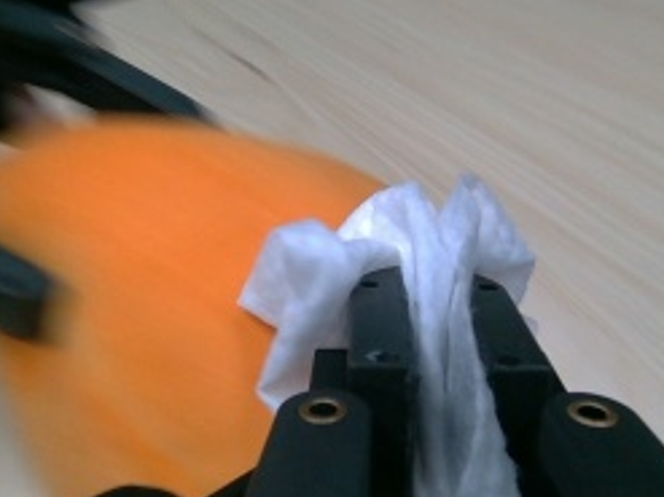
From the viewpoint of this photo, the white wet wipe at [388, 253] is 4.2 in away.
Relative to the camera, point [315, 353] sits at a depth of 3.6 in.
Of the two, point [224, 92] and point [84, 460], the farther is point [224, 92].
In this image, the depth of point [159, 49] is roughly 16.4 in.
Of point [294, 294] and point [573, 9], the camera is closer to point [294, 294].
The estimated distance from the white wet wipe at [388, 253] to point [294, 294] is 0.8 in.
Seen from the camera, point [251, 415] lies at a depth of 3.9 in.
